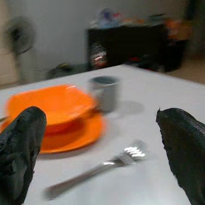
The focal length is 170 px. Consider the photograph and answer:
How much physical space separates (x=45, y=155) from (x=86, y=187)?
0.112m

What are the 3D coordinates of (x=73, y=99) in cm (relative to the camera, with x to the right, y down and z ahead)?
(-7.5, -0.7, 45.1)

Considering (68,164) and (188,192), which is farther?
(68,164)

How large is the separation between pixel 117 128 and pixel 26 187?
369 millimetres

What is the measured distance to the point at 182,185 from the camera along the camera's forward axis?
0.083m

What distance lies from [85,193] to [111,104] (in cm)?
25.0

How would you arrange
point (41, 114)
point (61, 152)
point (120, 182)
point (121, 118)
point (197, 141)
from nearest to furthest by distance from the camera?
point (197, 141) → point (41, 114) → point (120, 182) → point (61, 152) → point (121, 118)

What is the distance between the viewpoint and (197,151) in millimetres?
69

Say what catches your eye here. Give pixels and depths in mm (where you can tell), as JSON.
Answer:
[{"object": "fork", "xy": [98, 168], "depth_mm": 315}, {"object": "fan", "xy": [19, 35]}]

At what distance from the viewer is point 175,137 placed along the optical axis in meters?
0.085

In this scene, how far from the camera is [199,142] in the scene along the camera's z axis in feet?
0.227

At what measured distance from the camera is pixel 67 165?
32.2cm

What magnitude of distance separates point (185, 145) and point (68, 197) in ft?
0.799

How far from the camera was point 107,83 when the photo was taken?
0.504 m

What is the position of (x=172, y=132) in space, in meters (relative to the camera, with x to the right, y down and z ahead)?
(0.034, 0.014, 0.086)

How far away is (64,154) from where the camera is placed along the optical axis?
0.349m

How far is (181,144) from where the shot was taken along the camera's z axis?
0.080 meters

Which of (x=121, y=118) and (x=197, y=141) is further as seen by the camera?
(x=121, y=118)
